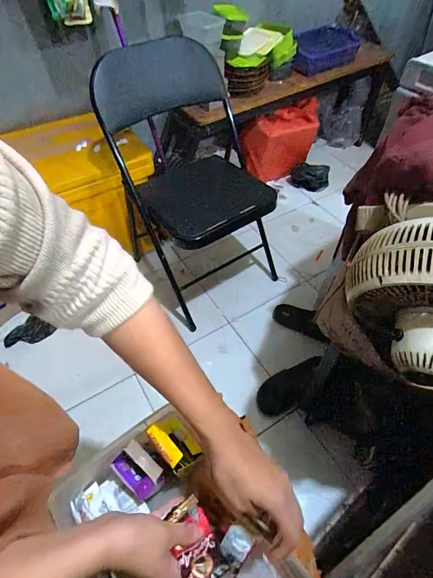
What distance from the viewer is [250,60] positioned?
1432mm

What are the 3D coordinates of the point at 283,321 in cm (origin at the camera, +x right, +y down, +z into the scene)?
(25.4, 12.6, 123.1)

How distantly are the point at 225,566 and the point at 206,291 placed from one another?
111.7 centimetres

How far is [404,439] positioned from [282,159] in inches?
56.61

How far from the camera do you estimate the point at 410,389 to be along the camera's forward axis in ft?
3.19

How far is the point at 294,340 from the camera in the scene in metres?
1.18

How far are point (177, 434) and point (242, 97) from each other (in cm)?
143.7

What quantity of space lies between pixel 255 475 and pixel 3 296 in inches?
11.35

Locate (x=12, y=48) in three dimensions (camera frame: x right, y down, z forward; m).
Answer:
(-0.706, -0.832, 1.164)

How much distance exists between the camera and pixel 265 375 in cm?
114.6

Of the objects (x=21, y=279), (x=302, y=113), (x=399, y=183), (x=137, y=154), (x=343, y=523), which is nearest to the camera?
(x=21, y=279)

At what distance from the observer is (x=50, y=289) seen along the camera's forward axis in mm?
272

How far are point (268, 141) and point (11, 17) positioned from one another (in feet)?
3.66

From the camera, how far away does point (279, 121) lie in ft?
5.20

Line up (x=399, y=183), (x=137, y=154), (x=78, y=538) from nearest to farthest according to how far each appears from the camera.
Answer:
(x=78, y=538)
(x=399, y=183)
(x=137, y=154)

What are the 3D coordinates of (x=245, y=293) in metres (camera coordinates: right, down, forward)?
(0.126, 0.020, 1.387)

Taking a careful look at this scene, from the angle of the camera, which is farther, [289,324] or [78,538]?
[289,324]

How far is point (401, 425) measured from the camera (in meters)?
0.95

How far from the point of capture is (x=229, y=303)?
1355 mm

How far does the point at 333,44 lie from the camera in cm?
154.1

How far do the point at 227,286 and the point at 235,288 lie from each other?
3.6cm

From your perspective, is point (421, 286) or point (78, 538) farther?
point (421, 286)

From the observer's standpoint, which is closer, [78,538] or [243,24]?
[78,538]
